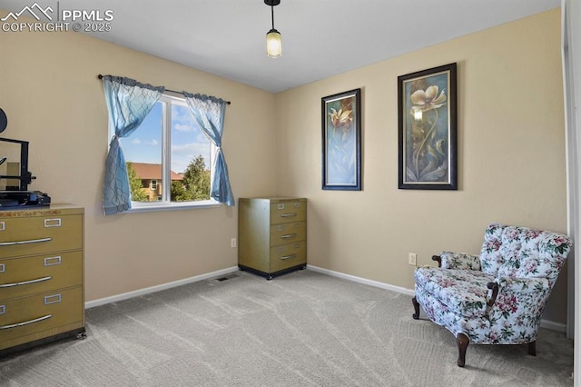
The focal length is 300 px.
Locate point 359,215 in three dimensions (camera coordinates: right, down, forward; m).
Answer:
(0.82, 0.26, 3.57)

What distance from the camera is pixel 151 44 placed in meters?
2.95

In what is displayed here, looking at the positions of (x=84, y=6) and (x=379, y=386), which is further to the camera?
(x=84, y=6)

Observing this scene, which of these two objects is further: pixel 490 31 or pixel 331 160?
pixel 331 160

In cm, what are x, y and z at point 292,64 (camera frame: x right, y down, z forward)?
(3, -146, 346)

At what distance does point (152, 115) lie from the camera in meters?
3.30

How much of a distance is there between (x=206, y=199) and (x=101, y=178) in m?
1.21

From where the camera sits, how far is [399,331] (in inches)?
92.6

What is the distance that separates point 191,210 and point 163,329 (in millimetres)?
1471

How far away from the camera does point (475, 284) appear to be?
6.94 ft

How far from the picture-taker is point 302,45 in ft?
9.82

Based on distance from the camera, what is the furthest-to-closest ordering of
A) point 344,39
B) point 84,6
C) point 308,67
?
point 308,67, point 344,39, point 84,6

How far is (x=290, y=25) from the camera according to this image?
8.59 feet

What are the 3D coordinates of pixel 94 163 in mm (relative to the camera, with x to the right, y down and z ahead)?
(-1816, -274, 2816)

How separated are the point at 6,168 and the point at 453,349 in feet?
11.6

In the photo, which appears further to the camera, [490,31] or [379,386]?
[490,31]

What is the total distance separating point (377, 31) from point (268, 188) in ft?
8.13

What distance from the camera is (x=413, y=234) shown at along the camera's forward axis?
3135 millimetres

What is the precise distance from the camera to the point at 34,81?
249 centimetres

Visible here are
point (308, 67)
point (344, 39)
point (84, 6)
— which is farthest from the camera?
point (308, 67)

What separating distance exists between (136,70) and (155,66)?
0.22m

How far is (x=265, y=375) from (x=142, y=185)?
7.62ft

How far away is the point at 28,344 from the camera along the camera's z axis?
79.8 inches
